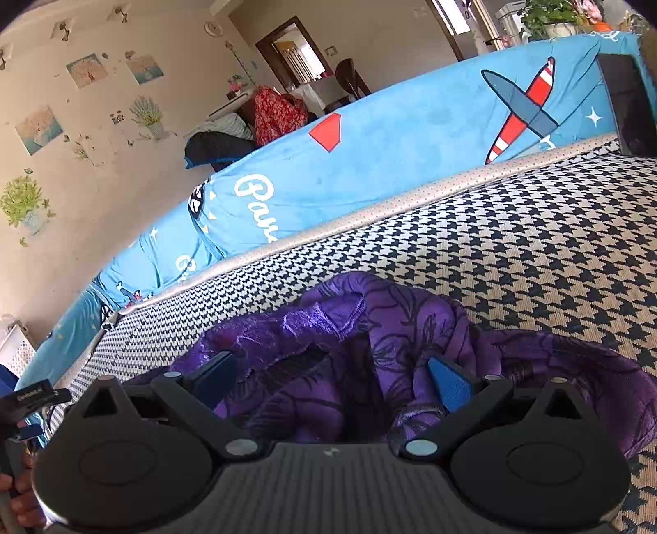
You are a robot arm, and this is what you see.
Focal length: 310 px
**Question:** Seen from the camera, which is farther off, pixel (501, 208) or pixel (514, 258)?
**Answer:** pixel (501, 208)

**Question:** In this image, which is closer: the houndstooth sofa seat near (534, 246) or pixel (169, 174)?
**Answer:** the houndstooth sofa seat near (534, 246)

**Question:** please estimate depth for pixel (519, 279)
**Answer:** 22.8 centimeters

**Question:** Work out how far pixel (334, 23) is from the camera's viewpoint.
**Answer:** 306.4 centimeters

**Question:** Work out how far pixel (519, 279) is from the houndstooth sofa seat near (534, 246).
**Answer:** 4.6 centimeters

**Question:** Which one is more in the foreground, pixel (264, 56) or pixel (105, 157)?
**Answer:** pixel (105, 157)

